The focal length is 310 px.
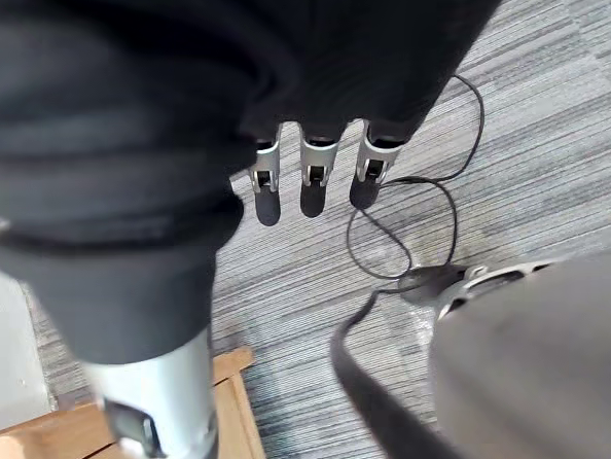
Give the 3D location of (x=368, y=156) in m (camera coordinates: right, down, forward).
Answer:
(0.026, -0.030, 0.130)

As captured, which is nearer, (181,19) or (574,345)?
(181,19)

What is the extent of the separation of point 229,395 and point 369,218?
1.245 ft

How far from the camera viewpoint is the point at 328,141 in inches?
4.86

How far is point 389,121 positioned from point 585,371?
0.260 ft

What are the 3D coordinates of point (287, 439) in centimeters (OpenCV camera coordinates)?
(-3.3, 39.0, 55.8)

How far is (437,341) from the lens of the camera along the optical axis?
0.123 m

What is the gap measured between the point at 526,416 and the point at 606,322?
36mm

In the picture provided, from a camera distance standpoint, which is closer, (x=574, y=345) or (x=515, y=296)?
(x=574, y=345)

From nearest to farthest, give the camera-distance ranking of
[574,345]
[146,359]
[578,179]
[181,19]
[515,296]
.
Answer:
[181,19]
[146,359]
[574,345]
[515,296]
[578,179]

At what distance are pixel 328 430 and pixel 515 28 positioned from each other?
777 mm

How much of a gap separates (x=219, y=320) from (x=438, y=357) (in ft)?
1.874

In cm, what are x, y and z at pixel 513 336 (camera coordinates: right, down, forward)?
(6.6, 3.4, 9.8)

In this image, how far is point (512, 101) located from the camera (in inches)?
21.11

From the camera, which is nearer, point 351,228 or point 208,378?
point 208,378

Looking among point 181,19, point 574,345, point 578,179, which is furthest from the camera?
point 578,179

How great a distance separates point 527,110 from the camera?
52.8 cm

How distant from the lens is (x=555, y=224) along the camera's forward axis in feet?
1.624

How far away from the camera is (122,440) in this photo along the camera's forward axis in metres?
0.067

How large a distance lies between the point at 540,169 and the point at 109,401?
627 millimetres

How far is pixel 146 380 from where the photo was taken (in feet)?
0.206

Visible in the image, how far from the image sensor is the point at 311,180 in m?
0.161

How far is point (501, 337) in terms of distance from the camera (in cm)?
10.1
